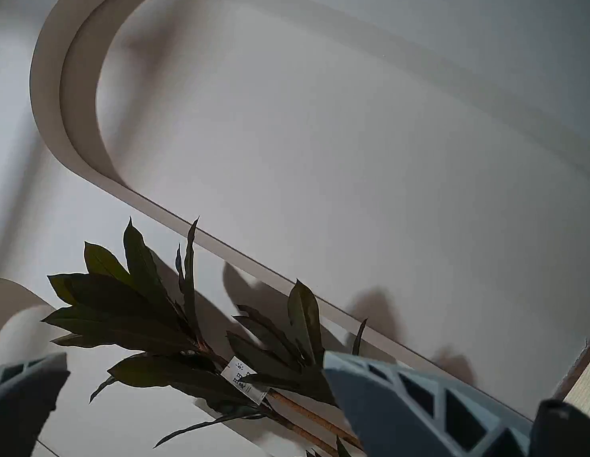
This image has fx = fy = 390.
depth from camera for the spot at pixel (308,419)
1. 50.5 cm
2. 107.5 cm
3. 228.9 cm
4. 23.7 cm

2

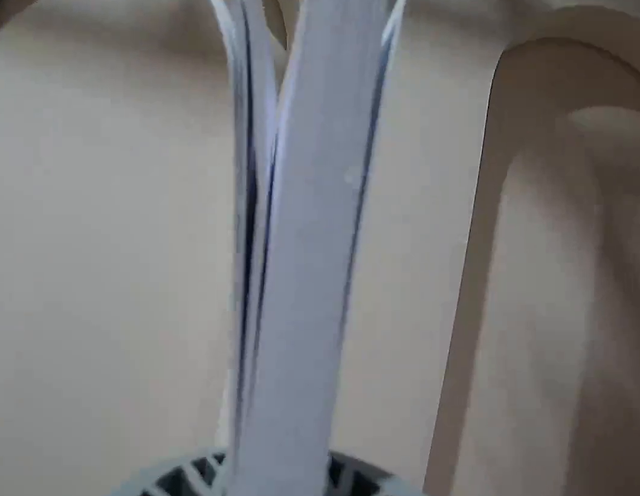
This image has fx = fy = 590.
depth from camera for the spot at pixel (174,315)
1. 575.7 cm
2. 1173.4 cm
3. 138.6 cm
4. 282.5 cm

3

